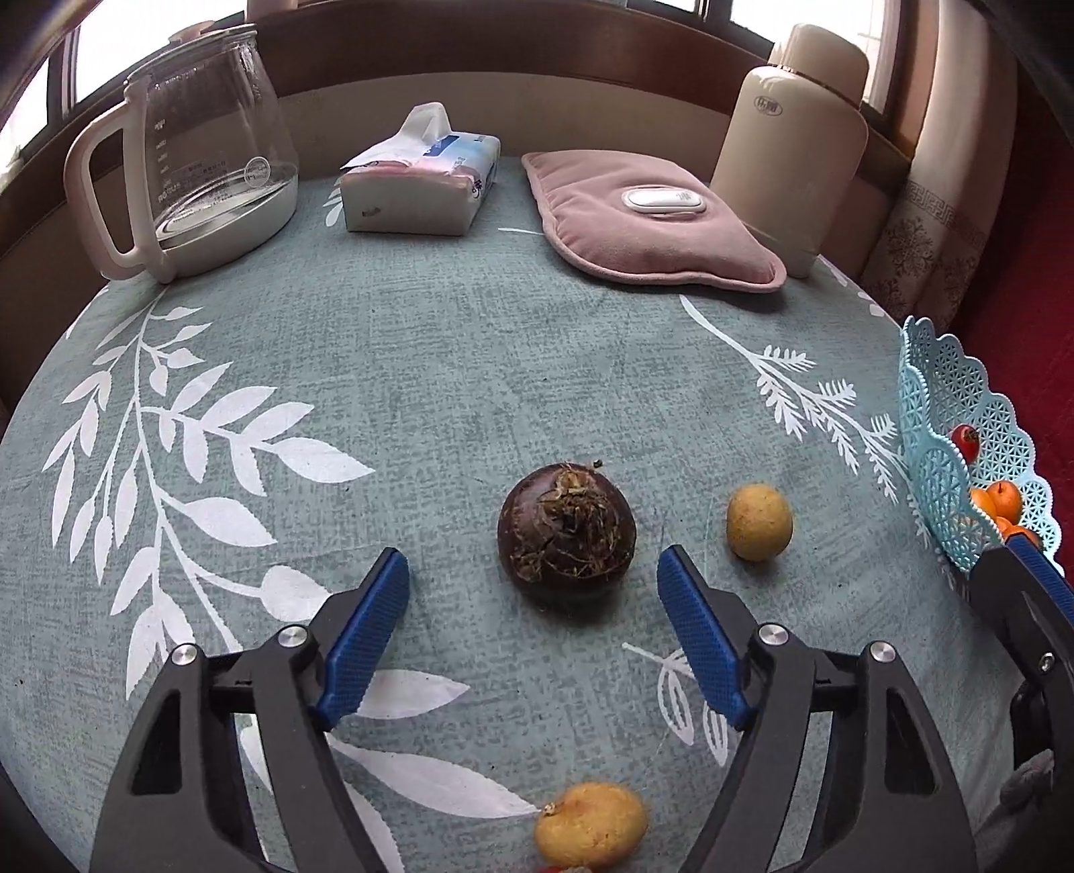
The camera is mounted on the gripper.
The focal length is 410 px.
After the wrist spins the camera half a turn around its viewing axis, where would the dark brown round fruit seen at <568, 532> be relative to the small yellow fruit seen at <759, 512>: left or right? right
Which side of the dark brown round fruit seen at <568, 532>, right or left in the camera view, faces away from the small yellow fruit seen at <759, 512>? left
